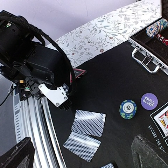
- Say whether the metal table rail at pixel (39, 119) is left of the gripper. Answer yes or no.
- Yes
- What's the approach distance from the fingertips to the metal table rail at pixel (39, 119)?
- 9 in forward.
